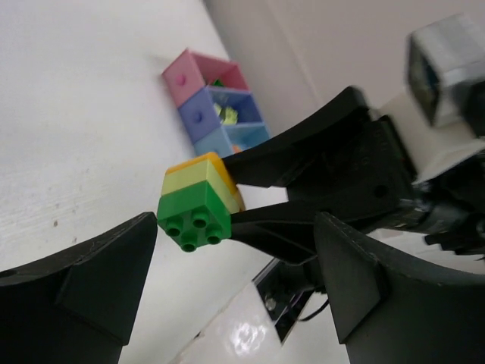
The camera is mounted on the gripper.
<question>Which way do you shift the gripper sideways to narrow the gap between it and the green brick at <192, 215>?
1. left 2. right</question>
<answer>1. left</answer>
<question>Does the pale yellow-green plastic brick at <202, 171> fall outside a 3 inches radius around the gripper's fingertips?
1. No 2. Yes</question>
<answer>1. No</answer>
